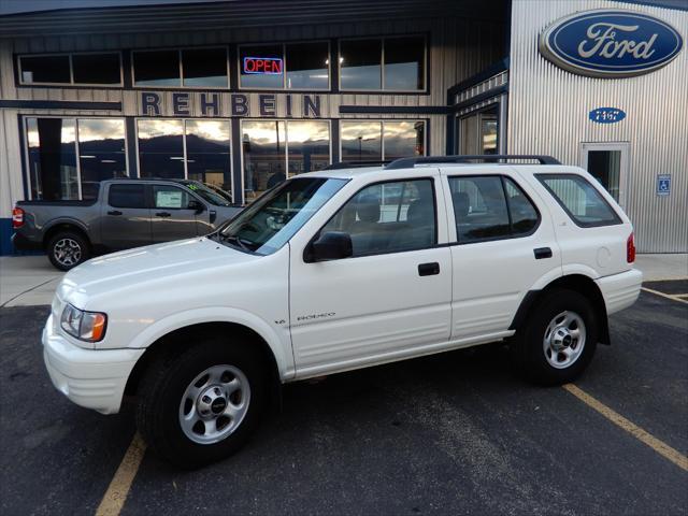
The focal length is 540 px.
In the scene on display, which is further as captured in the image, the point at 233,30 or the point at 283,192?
the point at 233,30

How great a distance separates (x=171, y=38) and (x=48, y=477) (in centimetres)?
1172

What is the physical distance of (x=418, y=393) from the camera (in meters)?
4.30

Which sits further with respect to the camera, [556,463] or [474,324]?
[474,324]

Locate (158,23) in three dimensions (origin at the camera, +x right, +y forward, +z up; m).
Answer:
(-3.99, 11.61, 5.06)

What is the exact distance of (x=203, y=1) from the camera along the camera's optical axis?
420 inches

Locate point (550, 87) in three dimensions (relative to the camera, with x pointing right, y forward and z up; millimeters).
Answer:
(4187, 10906, 3448)

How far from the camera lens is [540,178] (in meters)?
4.41

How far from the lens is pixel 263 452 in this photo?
343 cm

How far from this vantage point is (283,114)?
1315cm

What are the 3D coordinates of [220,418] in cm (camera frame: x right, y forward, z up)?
(-76, 334, -99)

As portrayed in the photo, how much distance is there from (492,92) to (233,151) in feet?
20.3

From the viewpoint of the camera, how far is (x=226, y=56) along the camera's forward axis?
13047mm

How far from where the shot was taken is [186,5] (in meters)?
10.8

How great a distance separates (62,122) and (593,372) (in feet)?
41.0

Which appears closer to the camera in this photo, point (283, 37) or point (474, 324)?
point (474, 324)

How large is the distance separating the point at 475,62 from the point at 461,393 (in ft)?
37.2

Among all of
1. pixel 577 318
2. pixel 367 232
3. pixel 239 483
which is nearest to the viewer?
pixel 239 483

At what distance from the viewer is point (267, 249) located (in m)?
3.45

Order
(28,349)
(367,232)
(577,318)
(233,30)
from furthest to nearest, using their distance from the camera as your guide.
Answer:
(233,30) > (28,349) > (577,318) > (367,232)

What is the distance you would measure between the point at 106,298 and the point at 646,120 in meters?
11.9

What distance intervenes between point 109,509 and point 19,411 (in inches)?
67.6

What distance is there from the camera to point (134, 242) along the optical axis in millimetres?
10266
